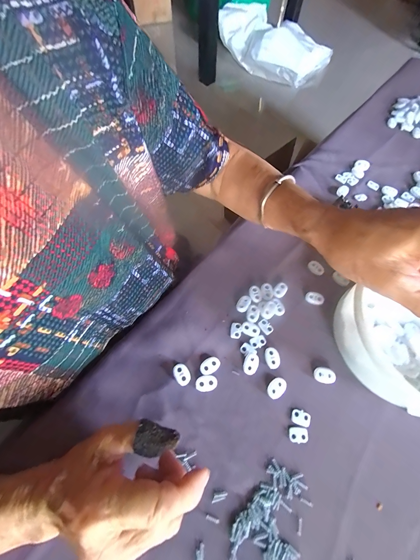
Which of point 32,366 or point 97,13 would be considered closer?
point 97,13

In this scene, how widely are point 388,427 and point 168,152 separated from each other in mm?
357

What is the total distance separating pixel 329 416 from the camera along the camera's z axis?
0.790 ft

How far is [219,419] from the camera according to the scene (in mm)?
237

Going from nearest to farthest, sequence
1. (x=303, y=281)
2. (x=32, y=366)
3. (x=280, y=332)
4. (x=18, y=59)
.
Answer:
1. (x=18, y=59)
2. (x=32, y=366)
3. (x=280, y=332)
4. (x=303, y=281)

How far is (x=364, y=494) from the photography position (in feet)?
0.710

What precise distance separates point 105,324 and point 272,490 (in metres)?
0.232

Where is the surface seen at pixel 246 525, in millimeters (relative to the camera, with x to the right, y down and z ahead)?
(32, 218, 202)

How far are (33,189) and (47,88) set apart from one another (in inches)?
2.38

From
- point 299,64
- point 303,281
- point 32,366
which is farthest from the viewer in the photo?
point 299,64

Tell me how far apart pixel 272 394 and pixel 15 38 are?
12.97 inches

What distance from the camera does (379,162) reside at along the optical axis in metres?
0.410

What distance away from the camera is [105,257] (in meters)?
0.205

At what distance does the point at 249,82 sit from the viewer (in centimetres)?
145.4

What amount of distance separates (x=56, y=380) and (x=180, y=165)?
25.5 cm

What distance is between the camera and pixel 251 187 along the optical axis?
9.45 inches

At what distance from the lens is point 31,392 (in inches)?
8.61

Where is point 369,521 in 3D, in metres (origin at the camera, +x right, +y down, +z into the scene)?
(0.146, 0.221, 0.208)

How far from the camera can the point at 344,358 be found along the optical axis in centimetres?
25.5

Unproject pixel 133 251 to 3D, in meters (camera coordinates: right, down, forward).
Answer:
(-0.077, -0.029, 0.230)

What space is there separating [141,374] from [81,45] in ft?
0.908

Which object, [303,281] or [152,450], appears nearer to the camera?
[152,450]

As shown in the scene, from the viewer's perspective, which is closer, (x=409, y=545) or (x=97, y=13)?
(x=97, y=13)
